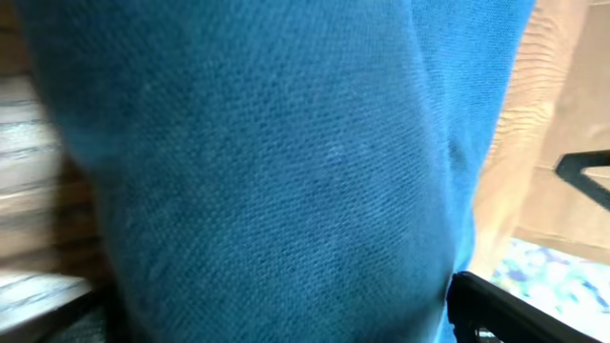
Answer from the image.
fingertip-to-teal fabric at pixel (268, 171) lateral offset (millimetres; count right as positive): -7
measured depth of the teal fabric at pixel (268, 171) (millimetres): 67
Up/down to aim the gripper at the teal fabric at pixel (268, 171) (camera frame): up
